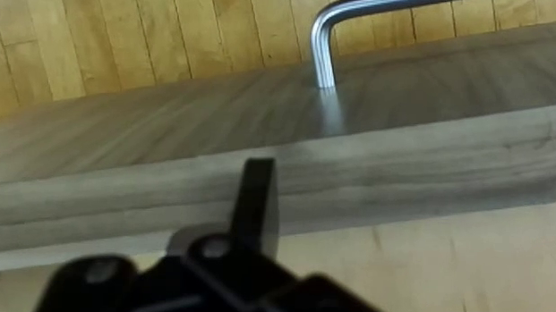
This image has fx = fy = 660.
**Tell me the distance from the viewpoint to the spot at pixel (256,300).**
Roughly 9.8 cm from the viewpoint.

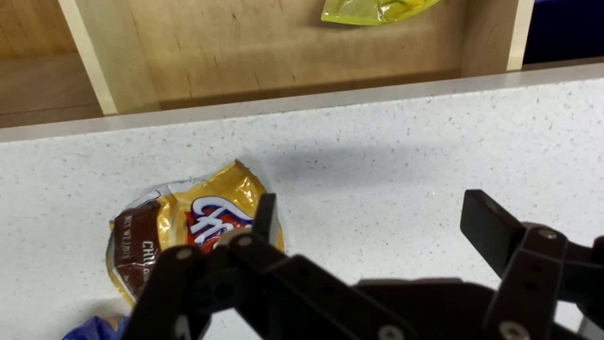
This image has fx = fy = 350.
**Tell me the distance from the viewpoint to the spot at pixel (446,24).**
Roughly 35.5 cm from the viewpoint.

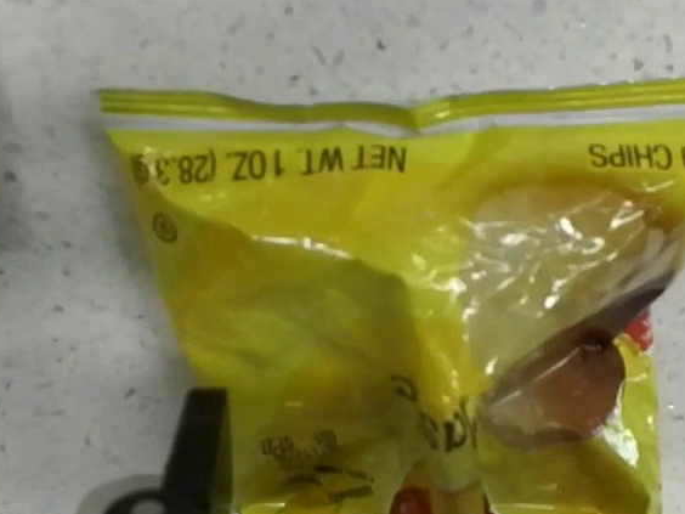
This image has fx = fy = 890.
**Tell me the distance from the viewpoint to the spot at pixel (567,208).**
Roughly 17.1 cm from the viewpoint.

